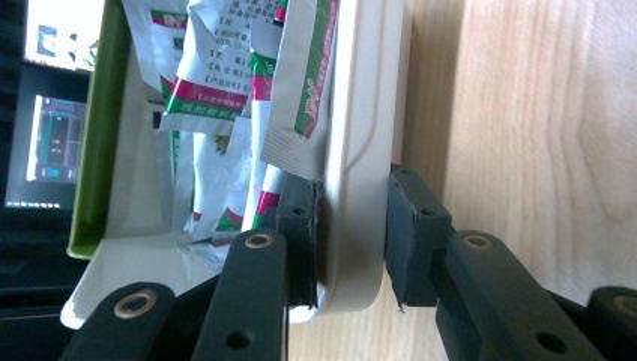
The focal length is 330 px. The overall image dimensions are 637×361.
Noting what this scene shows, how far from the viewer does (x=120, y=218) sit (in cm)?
17.6

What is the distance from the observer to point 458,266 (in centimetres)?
6.4

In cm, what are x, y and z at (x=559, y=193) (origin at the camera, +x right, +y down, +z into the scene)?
(6.9, 0.4, 9.3)

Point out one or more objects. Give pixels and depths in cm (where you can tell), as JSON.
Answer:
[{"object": "table", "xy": [540, 136], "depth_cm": 9.9}, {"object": "green lid", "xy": [95, 136], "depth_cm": 16.5}, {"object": "sachets", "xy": [248, 89]}]

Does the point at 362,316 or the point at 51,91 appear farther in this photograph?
the point at 51,91

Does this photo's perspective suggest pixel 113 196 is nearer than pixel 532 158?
No

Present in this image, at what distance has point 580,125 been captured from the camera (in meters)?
0.090

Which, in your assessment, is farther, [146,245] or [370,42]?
[146,245]

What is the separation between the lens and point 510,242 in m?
0.103

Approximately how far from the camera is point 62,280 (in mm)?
1418

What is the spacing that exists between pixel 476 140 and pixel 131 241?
171mm

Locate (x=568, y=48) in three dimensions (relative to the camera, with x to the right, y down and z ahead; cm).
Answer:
(7.3, -3.8, 9.4)

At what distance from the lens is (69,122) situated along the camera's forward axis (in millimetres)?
1414

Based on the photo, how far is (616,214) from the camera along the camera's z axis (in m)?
0.081

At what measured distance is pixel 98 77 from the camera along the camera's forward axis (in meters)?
0.163

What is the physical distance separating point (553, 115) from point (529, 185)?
0.022m

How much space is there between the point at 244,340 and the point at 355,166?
1.90 inches
